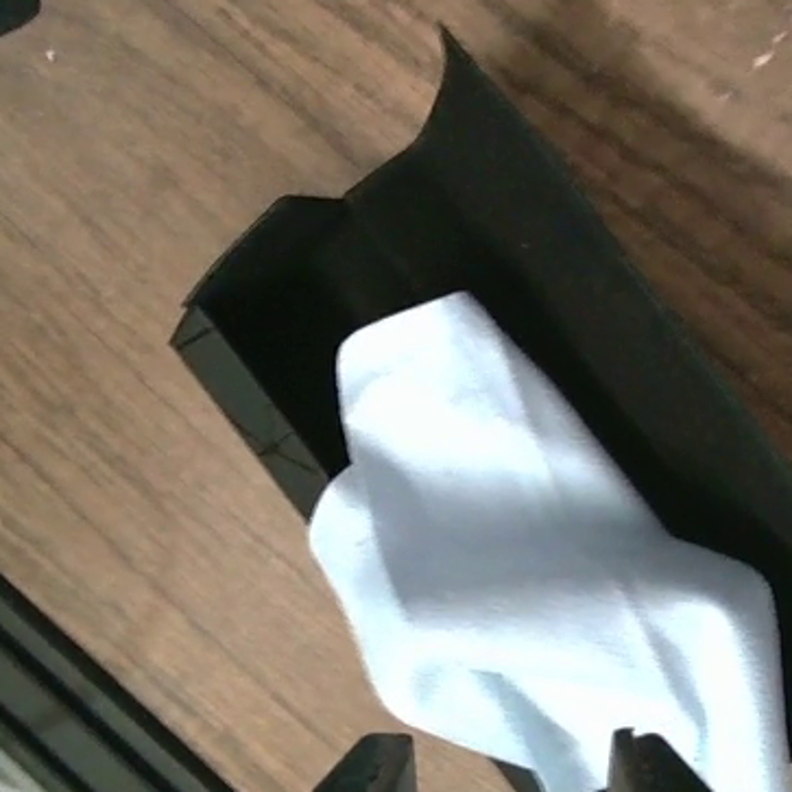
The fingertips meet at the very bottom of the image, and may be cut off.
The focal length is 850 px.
For the tool tip to get to the black case at pixel (481,212), move it 0.7 centimetres left, 4.4 centimetres up and 12.1 centimetres forward.
